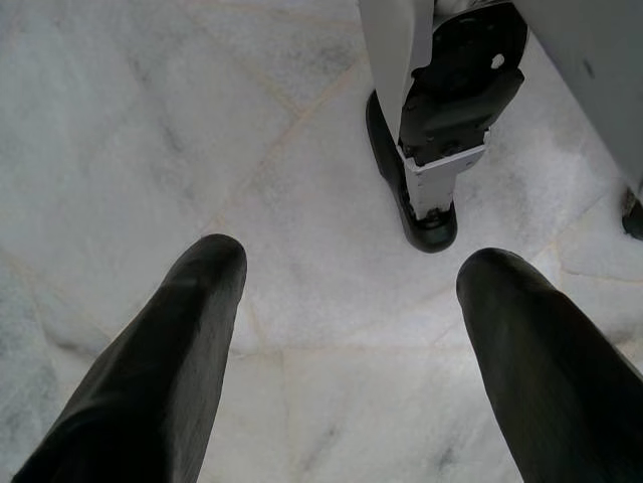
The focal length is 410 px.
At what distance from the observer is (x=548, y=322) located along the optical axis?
72 millimetres

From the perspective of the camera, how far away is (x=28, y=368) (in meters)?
0.58

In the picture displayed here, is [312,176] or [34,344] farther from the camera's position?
[34,344]

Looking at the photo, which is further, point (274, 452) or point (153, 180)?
point (274, 452)

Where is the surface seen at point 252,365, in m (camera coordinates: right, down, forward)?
(-0.090, 0.163, 0.552)

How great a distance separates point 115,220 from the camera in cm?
53.2

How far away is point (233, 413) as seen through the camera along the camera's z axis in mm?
565

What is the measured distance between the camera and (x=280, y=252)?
52.5cm

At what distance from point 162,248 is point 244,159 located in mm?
159

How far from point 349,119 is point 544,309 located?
44.2cm

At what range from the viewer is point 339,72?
0.47 metres

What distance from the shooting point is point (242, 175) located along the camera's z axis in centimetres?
50.8

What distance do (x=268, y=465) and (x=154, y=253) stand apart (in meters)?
0.33

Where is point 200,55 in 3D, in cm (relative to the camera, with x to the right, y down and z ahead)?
(-14.0, -22.1, 48.0)

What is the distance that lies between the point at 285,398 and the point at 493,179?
39.3cm

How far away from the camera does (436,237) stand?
1.535ft

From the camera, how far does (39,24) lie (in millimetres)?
485

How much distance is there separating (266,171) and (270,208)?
46 millimetres

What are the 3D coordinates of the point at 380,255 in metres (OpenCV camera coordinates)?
(0.076, 0.014, 0.522)

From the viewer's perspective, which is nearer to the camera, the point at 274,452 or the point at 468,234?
the point at 468,234

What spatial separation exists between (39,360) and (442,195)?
579mm
